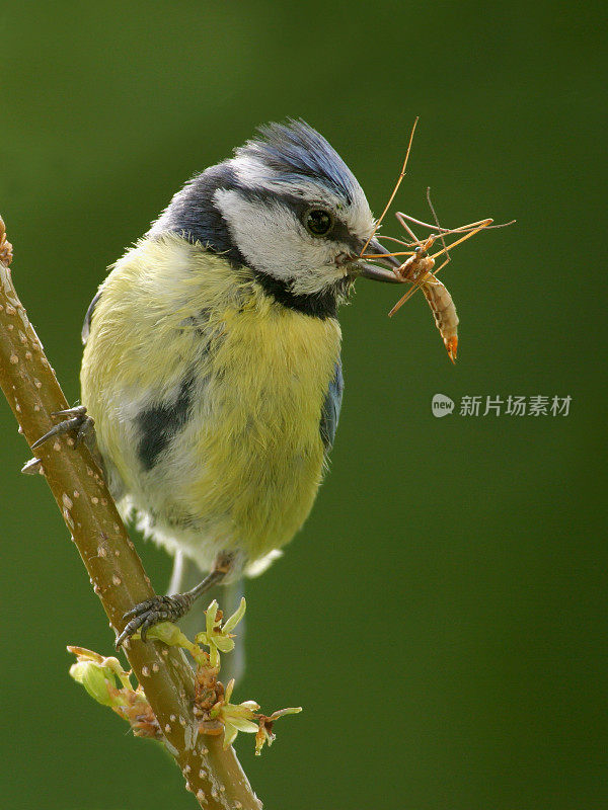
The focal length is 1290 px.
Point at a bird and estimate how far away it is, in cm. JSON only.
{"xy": [226, 357], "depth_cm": 17.0}
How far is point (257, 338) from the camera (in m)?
0.171
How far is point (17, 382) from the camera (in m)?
0.154
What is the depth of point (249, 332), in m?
0.171
